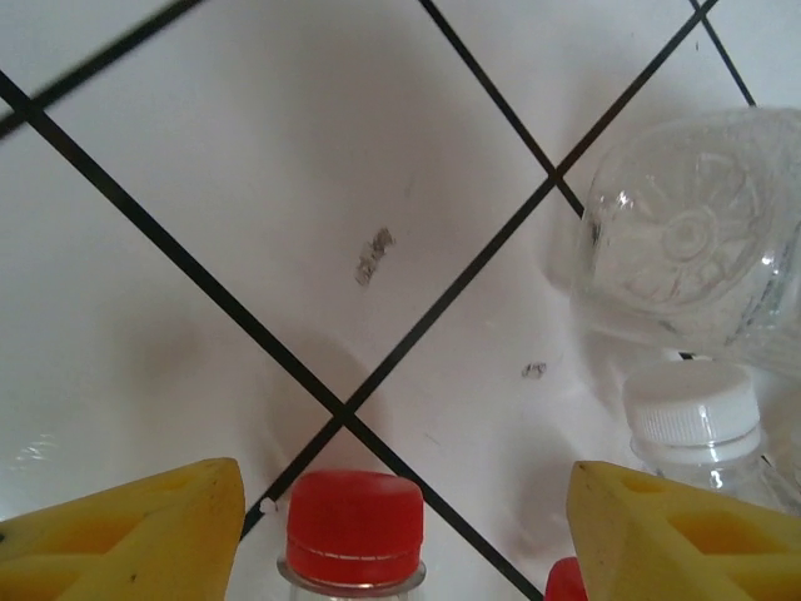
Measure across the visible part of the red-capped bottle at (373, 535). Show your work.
True span ≈ 2.9 cm
Edge pixels: (287, 535), (422, 535)
Span in pixels = 422 − 287 = 135 px
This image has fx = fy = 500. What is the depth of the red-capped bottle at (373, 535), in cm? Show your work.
Distance = focal length × true span / span in pixels = 500 × 2.9 / 135 = 10.7 cm
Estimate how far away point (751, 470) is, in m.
0.126
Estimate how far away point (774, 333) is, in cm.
10.8
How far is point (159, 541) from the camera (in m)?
0.064
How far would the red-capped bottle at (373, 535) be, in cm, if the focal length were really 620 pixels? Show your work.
Distance = focal length × true span / span in pixels = 620 × 2.9 / 135 = 13.3 cm
